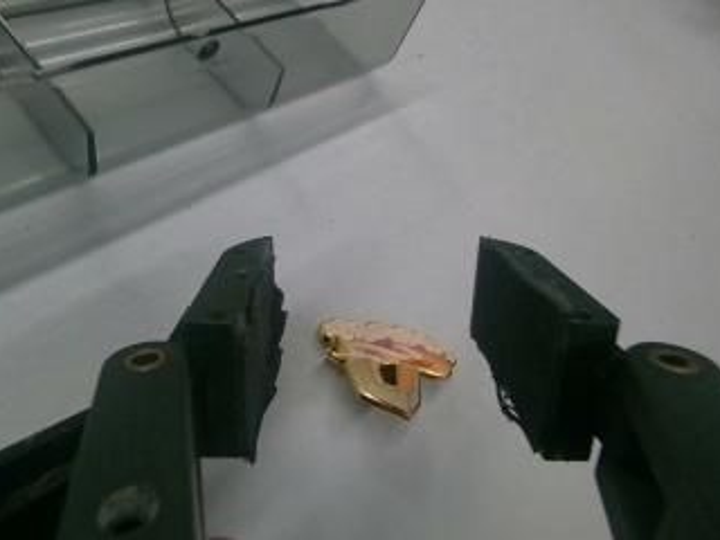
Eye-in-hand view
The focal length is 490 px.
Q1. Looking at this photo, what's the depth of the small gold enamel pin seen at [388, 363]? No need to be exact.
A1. 0.13 m

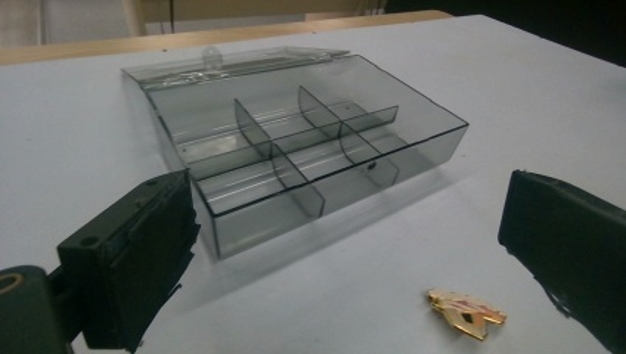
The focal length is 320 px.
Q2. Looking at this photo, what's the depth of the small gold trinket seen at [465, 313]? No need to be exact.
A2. 0.16 m

